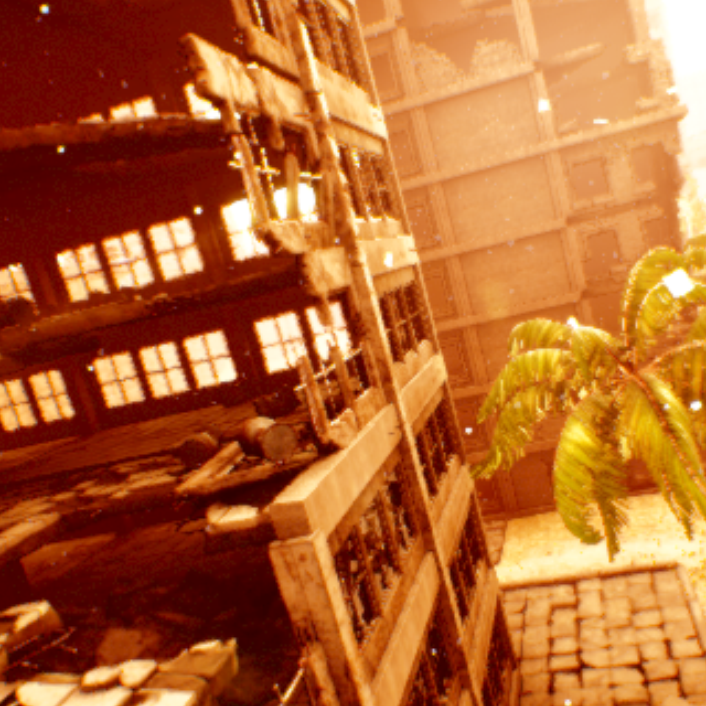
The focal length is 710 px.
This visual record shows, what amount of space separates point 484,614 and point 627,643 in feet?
18.5

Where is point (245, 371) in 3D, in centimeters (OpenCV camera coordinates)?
(-270, 56, 1920)

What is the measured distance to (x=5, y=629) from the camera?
9181mm

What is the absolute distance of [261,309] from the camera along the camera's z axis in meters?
19.0

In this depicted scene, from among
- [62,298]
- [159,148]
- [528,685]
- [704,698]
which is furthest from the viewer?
[62,298]

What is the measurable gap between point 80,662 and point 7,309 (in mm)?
6258

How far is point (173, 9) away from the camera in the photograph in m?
15.9

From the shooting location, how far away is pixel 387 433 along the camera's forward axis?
1228 centimetres

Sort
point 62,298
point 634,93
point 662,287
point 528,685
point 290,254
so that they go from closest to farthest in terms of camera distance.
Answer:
1. point 290,254
2. point 662,287
3. point 528,685
4. point 62,298
5. point 634,93

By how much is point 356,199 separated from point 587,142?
699 inches

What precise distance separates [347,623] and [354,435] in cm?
309

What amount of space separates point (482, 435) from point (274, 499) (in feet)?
76.8

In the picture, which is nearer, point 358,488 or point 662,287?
point 358,488

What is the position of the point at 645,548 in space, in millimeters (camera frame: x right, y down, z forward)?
(10802, 7217, 24462)

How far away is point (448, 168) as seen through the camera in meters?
30.1

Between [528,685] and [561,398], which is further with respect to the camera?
[528,685]

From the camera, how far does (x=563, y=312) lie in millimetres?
29669

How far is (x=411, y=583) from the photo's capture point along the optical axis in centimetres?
1213

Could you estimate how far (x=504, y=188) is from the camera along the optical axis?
29.5m

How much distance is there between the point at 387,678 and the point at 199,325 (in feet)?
39.3

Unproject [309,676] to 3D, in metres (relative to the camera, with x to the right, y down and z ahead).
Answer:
(-0.46, 3.79, 8.16)

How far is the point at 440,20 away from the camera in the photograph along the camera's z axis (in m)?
39.7

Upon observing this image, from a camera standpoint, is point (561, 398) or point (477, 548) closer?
point (561, 398)
